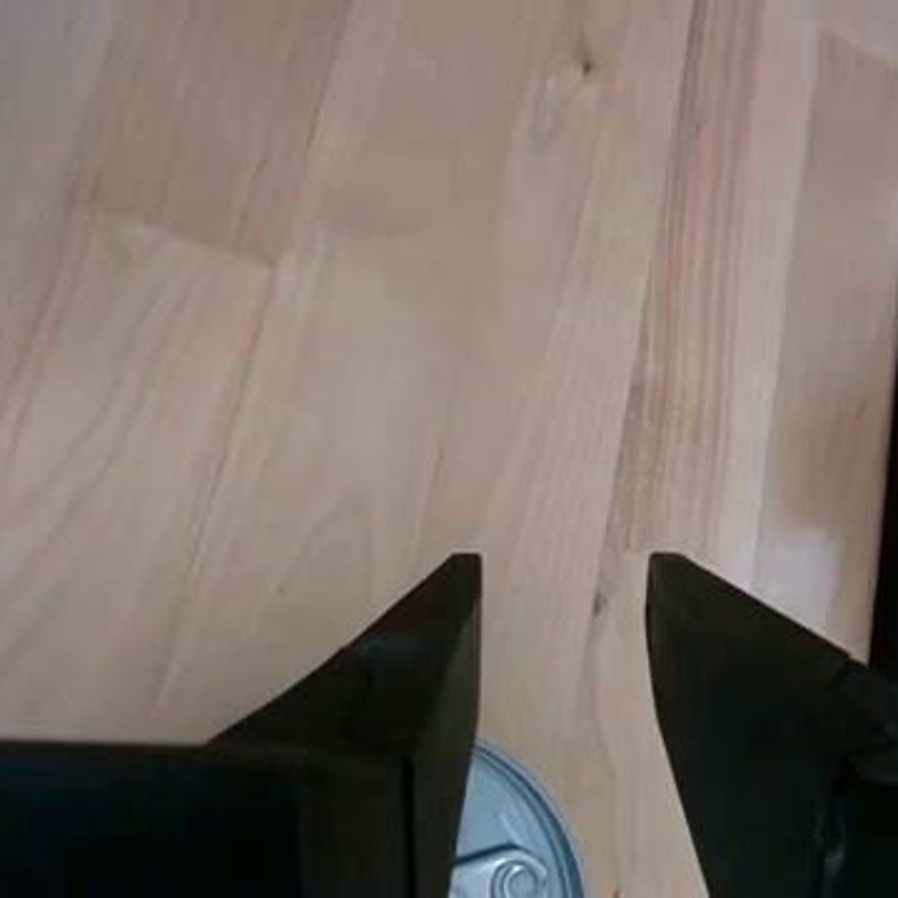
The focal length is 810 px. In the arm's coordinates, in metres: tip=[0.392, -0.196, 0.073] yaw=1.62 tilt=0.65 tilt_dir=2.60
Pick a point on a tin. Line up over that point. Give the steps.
Tin: at (502, 836)
Where the gripper would land: (383, 603)
Gap right in the image ≈ 0.019 m
Gap up in the image ≈ -0.046 m
Image right, in the arm's axes = (cos(yaw), sin(yaw)) = (cos(1.62), sin(1.62)) = (-0.049, 0.999)
Image up, in the arm's axes = (-sin(yaw), cos(yaw)) = (-0.999, -0.049)
Move = gap right × image right + gap up × image up = 0.019 × (-0.049, 0.999) + (-0.046) × (-0.999, -0.049) = (0.045, 0.021) m
New position = tip + move = (0.392, -0.196) + (0.045, 0.021) = (0.437, -0.175) m
Length of the move = √(0.045² + 0.021²) = 0.050 m
Already lined up (within 0.02 m)? 0.050 ≥ 0.02, so no
